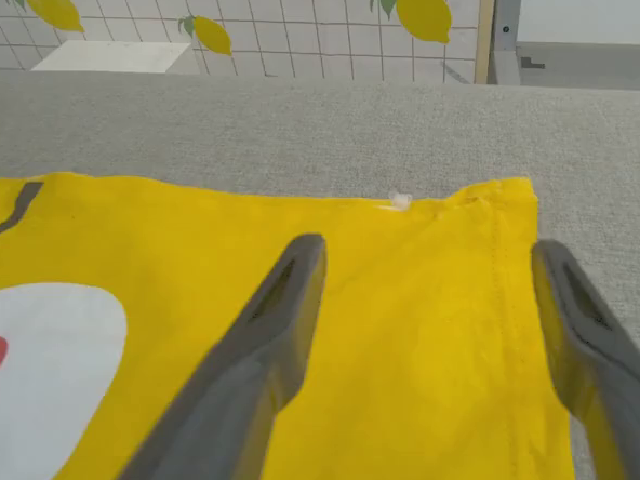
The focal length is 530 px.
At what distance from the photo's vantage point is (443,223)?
0.21 m

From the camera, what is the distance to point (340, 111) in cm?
29.6

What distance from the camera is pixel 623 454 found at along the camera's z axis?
6.2 centimetres

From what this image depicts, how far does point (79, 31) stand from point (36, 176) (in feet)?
2.54

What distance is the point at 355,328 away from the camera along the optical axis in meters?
0.18

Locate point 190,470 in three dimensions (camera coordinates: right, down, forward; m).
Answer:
(-0.015, 0.027, 0.068)

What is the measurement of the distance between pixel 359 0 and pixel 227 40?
230 mm

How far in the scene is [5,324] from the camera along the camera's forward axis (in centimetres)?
20.4

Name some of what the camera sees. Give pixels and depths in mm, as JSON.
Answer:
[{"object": "shirt", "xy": [41, 248], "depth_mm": 228}]

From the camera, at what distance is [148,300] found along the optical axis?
20.2 cm

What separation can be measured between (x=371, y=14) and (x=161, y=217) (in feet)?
2.14

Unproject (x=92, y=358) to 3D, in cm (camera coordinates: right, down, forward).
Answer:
(-7.2, 3.8, 18.9)

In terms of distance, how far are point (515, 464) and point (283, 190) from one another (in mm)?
148

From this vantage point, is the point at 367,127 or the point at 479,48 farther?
the point at 479,48

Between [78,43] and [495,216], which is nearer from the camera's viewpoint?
[495,216]

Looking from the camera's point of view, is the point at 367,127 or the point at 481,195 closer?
the point at 481,195

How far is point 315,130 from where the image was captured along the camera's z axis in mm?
283

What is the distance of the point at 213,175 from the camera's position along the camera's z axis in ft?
0.85
